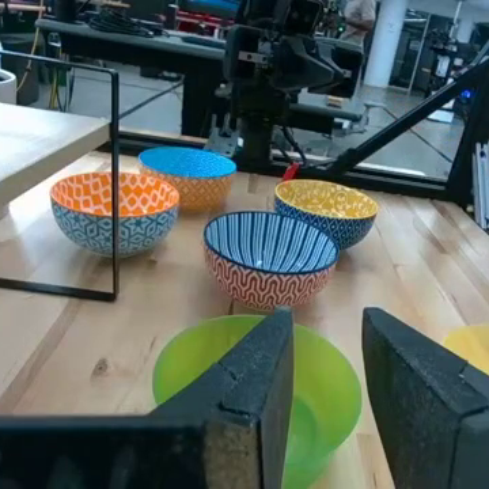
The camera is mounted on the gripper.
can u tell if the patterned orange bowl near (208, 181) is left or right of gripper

left

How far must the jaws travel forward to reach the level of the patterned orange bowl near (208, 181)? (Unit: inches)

approx. 16.6 in

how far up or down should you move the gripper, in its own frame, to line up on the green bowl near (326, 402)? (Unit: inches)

down by 5.5 in

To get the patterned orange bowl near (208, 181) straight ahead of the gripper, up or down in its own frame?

down

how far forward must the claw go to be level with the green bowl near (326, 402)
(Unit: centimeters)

approx. 14.3 cm

